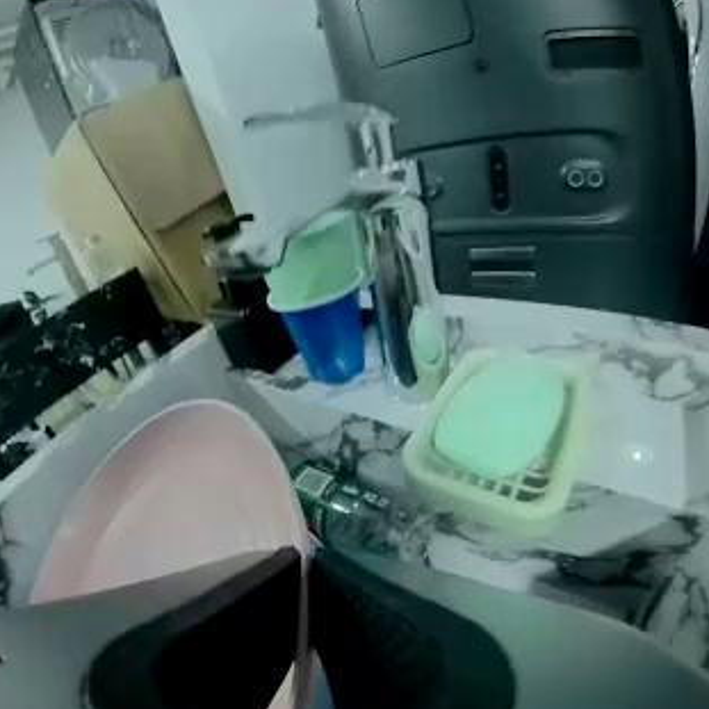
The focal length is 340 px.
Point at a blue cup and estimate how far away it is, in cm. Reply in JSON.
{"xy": [324, 333], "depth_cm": 24.9}
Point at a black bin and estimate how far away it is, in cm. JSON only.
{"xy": [539, 167], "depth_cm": 36.7}
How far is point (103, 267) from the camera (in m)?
0.649
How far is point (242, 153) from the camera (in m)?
0.576
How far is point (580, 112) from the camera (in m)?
0.295
